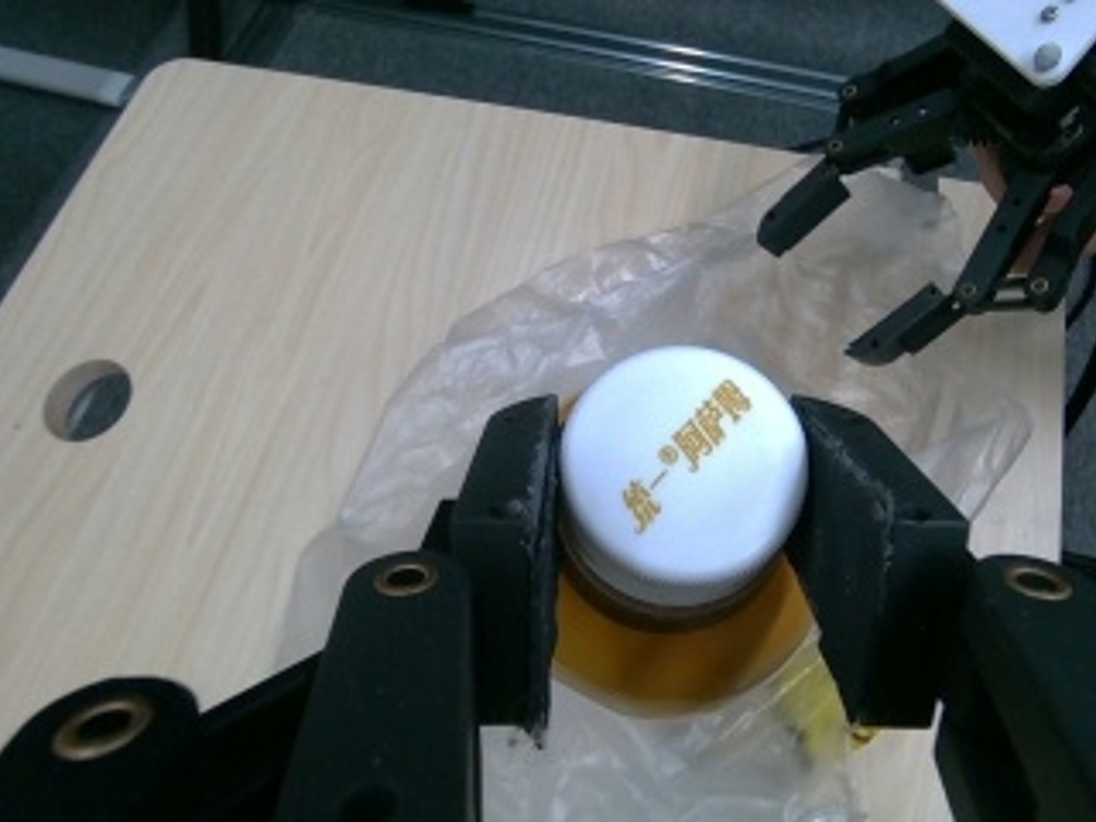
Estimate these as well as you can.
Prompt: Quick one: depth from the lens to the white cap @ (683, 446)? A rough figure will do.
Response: Approx. 9 cm

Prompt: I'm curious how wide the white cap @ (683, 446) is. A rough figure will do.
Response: Approx. 3 cm

